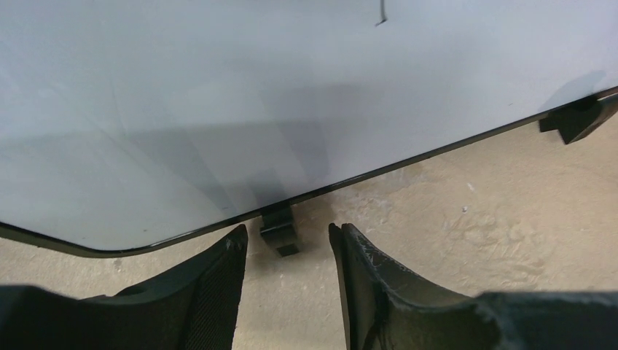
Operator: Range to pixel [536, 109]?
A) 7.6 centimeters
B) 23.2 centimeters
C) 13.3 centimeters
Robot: C) 13.3 centimeters
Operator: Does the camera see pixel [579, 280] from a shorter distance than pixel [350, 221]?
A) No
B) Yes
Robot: A) No
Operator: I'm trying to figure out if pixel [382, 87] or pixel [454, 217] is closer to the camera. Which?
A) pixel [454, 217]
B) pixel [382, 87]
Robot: B) pixel [382, 87]
